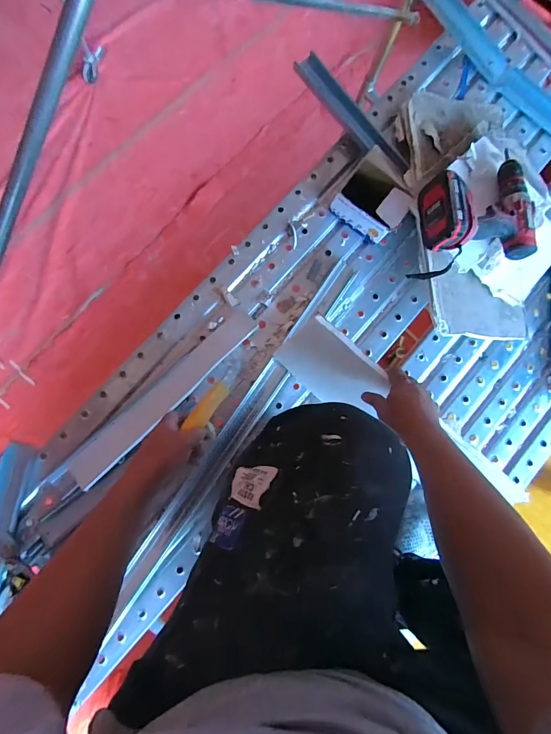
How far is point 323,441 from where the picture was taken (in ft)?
0.99

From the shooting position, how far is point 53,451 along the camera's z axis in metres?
0.67

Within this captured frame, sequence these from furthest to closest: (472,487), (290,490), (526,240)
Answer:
1. (526,240)
2. (472,487)
3. (290,490)

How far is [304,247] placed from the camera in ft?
2.43

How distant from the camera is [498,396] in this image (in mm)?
766

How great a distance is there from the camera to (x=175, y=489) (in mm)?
685

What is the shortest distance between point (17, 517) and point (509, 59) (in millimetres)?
1425

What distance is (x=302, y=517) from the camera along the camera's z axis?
0.931 feet

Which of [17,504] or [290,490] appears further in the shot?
[17,504]

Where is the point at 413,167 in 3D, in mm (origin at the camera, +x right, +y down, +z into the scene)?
(284, -412, 733)

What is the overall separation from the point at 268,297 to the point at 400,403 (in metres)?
0.35

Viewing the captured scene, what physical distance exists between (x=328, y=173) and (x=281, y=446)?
0.66m

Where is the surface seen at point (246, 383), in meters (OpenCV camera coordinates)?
(-0.060, 0.033, 0.720)

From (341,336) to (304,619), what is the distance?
383mm

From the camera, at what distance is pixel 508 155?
28.24 inches

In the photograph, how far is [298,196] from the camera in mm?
749

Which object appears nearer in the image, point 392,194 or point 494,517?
point 494,517

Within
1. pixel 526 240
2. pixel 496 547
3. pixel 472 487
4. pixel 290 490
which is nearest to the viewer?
pixel 290 490

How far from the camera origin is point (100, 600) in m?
0.40

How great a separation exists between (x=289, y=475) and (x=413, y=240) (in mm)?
657

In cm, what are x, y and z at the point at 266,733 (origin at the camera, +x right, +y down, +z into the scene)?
(-0.6, 23.5, 22.8)

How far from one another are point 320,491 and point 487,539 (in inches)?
7.19
